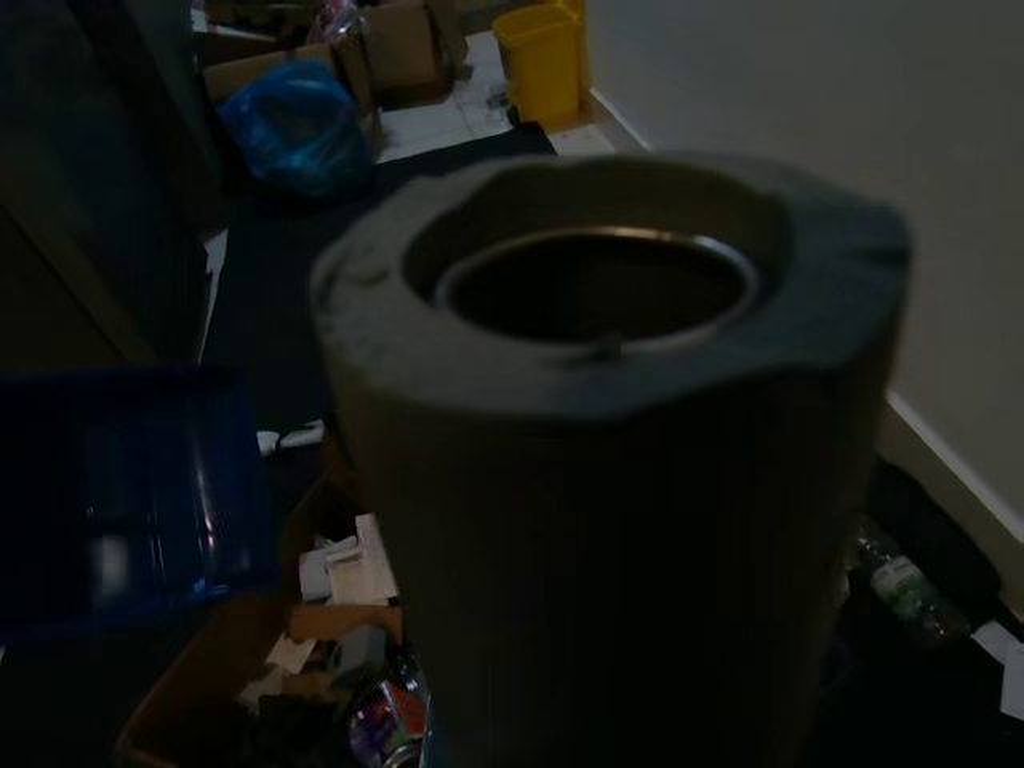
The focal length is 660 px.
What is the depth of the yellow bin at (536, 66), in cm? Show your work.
Actual size ≈ 17.2 cm
Opposite edges: (503, 66), (578, 66)
Size in the image = 578 − 503 = 75 px
Depth = focal length × actual size / size in the image = 660 × 17.2 / 75 = 151.4 cm
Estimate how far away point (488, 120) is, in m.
1.623
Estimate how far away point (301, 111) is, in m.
1.370
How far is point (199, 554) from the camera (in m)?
0.598
